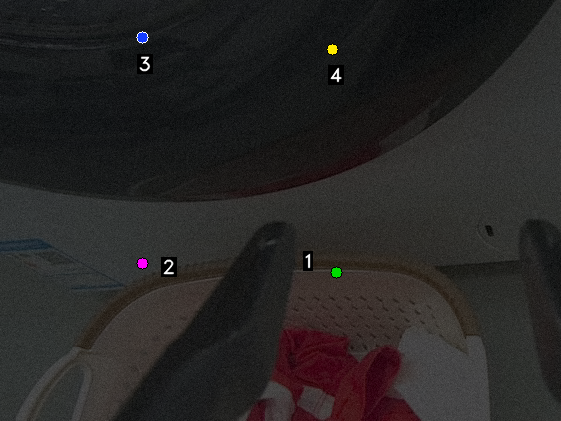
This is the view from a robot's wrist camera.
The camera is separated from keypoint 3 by 304 mm.
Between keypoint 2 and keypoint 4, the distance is 329 mm.
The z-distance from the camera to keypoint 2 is 538 mm.
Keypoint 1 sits 378 mm from the camera.
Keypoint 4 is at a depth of 265 mm.
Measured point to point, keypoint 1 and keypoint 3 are 177 mm apart.
